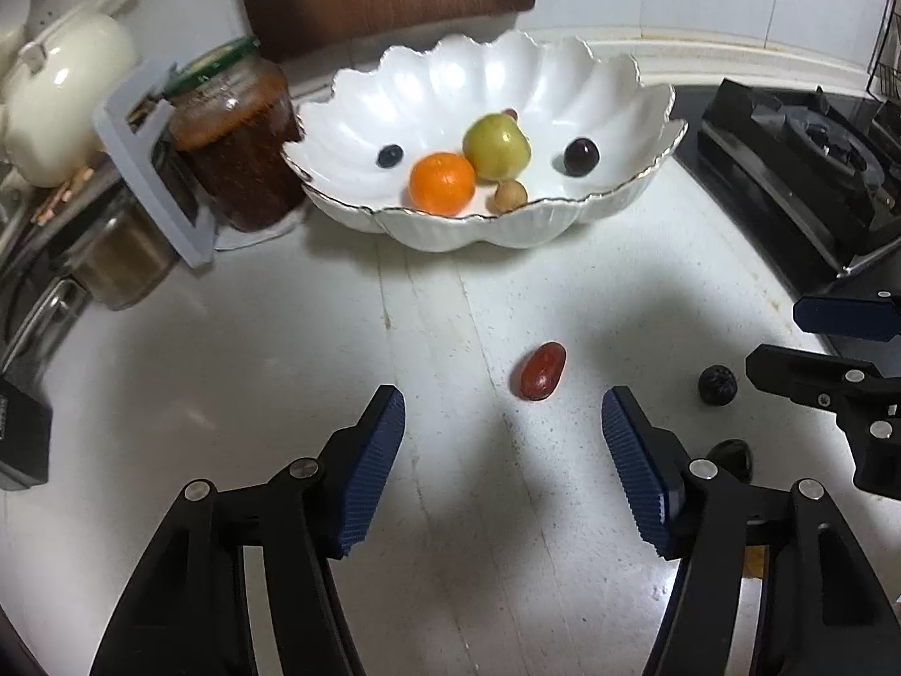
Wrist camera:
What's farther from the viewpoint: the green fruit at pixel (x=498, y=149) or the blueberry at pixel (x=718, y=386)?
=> The green fruit, by depth.
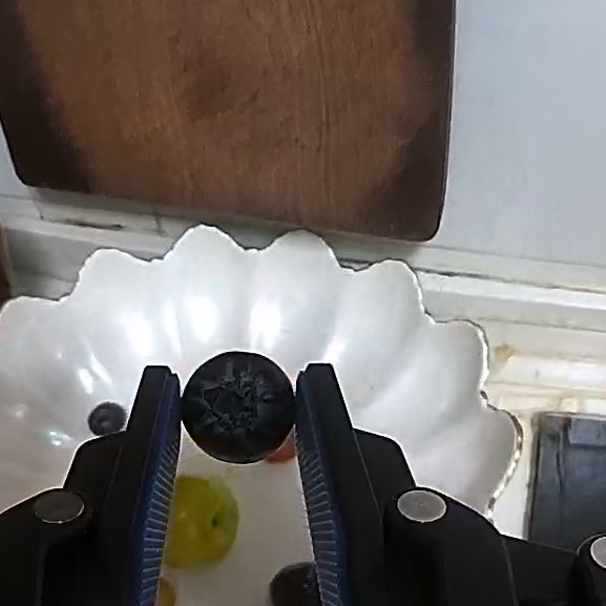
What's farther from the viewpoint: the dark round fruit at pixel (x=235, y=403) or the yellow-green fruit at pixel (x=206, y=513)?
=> The yellow-green fruit, by depth.
